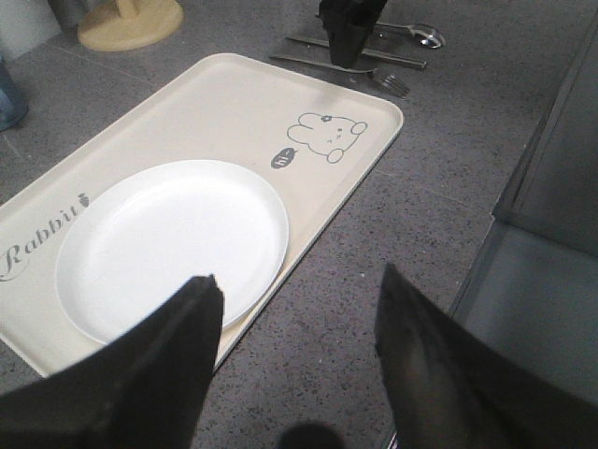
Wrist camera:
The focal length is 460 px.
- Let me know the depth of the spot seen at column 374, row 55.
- 0.554 meters, roughly.
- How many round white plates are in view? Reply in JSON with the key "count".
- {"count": 1}
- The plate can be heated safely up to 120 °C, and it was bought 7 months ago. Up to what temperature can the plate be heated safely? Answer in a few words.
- Up to 120 °C
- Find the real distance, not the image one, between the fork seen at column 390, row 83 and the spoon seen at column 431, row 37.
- Best guess: 0.103 meters.
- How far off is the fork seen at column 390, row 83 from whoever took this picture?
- Somewhere near 0.514 meters.
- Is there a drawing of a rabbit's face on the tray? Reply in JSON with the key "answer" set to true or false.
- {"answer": true}
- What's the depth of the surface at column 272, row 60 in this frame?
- 0.569 meters.
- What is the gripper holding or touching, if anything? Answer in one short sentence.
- The gripper isn't holding or touching anything.
